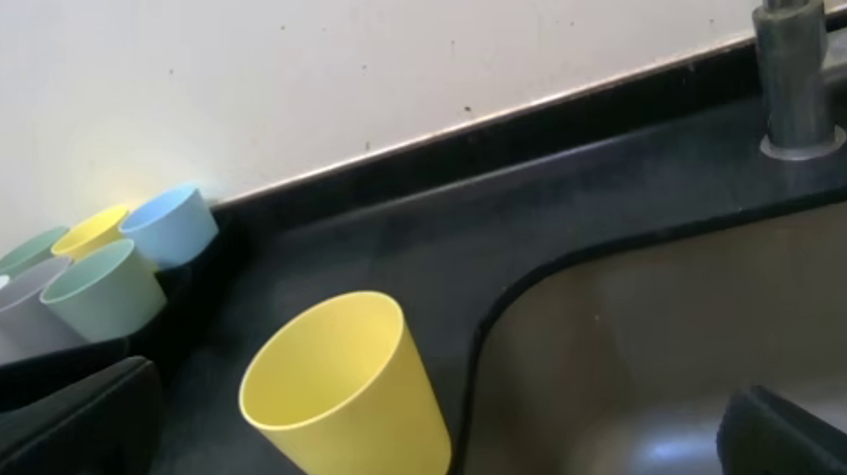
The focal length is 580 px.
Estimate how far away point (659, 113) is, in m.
0.454
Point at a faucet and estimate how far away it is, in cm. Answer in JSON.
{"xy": [809, 60], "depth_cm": 33.1}
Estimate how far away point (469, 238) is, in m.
0.428
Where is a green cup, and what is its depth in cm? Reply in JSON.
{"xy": [104, 298], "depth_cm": 42.3}
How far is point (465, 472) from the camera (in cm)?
27.3
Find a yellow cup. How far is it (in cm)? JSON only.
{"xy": [328, 347], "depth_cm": 27.5}
